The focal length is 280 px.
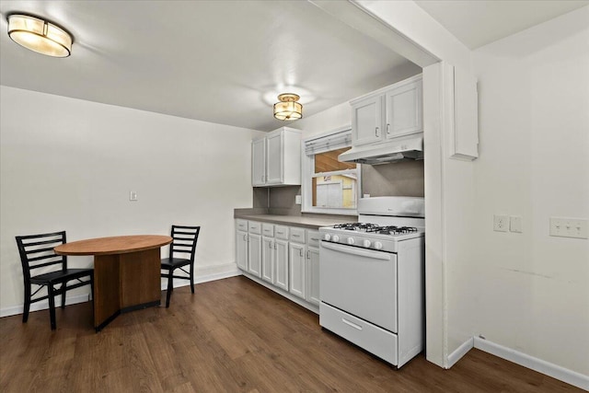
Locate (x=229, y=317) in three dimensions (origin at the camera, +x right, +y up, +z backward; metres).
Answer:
(-0.67, -1.24, -2.85)

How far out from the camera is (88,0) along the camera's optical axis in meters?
1.67

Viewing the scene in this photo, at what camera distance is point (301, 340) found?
237cm

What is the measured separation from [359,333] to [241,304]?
1516 millimetres

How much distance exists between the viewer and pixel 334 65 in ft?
8.12

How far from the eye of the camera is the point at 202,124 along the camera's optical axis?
13.6 ft

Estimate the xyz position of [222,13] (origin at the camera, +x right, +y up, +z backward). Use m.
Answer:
(-0.47, 1.19, -1.79)

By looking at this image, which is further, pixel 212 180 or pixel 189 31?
pixel 212 180

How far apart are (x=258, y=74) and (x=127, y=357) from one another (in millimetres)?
2647

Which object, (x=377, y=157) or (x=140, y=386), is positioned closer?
(x=140, y=386)

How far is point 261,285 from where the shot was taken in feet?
12.6

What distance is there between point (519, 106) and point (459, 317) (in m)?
1.63

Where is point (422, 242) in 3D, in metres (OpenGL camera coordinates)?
(1.00, -0.36, -2.15)

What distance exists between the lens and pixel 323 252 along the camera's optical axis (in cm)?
250

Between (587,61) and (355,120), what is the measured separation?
158cm

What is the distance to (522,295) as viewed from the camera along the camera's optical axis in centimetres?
202

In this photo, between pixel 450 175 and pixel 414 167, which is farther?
pixel 414 167

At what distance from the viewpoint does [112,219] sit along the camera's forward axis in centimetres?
345

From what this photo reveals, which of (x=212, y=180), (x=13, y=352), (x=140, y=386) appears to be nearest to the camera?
(x=140, y=386)

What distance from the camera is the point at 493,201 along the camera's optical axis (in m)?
2.15

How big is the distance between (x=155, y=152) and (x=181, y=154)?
35cm

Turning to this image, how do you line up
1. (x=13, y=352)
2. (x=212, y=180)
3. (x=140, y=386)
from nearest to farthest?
(x=140, y=386) → (x=13, y=352) → (x=212, y=180)

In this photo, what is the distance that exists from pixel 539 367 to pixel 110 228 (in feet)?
14.2
